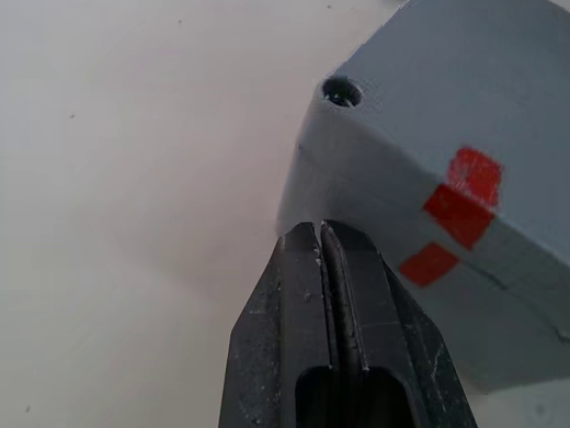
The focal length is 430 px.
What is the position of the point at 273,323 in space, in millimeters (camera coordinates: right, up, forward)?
(-2, -16, 66)

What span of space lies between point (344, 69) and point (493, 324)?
0.190 feet

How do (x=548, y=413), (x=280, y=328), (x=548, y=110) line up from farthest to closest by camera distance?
1. (x=548, y=413)
2. (x=548, y=110)
3. (x=280, y=328)

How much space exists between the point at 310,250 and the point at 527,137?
45mm

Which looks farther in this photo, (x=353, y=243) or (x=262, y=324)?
(x=353, y=243)

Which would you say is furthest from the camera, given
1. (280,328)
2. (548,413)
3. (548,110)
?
(548,413)

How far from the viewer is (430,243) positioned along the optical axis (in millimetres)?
81

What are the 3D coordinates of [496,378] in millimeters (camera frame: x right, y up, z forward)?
(49, -38, 102)

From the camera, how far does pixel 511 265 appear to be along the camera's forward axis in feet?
0.24

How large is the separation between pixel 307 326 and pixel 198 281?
0.192ft

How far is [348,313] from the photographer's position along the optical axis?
0.221 ft

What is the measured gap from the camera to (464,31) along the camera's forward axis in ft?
0.30

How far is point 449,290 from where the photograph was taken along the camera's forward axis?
8.7 centimetres

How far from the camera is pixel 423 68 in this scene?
82 millimetres

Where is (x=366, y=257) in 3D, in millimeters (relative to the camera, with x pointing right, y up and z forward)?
(15, -8, 81)

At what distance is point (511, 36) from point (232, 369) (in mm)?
90

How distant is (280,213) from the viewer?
0.354 ft

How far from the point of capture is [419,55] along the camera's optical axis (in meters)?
0.08

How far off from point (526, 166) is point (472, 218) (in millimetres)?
14

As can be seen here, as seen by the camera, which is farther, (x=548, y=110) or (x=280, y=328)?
(x=548, y=110)

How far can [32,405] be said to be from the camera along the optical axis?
0.320 feet

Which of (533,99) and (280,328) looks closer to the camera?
(280,328)

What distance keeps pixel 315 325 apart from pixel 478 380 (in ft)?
0.22
